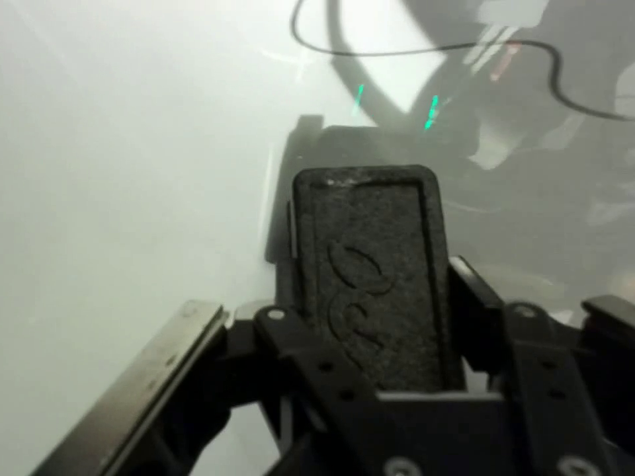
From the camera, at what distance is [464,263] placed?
16.0 centimetres

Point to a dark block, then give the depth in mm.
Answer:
(368,219), 163 mm

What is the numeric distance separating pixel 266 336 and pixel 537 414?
0.186ft

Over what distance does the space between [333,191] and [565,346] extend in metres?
0.08

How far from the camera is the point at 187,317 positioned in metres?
0.12

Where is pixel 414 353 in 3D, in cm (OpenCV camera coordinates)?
(2.9, 3.4, 14.6)

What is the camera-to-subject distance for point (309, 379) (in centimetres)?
9.1

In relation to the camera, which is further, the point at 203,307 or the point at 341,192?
the point at 341,192

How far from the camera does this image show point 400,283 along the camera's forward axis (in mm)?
154

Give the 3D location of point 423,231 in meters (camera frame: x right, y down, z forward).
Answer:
(0.035, -0.002, 0.164)

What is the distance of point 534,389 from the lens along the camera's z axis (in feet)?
0.30

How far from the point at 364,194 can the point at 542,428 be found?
99 millimetres

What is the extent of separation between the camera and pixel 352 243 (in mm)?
159

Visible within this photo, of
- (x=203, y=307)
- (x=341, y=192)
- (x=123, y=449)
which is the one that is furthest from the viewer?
(x=341, y=192)

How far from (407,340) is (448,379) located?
0.02 metres

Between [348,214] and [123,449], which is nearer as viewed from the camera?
[123,449]

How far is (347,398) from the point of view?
88mm

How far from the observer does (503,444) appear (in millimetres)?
87

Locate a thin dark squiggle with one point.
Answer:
[555, 74]
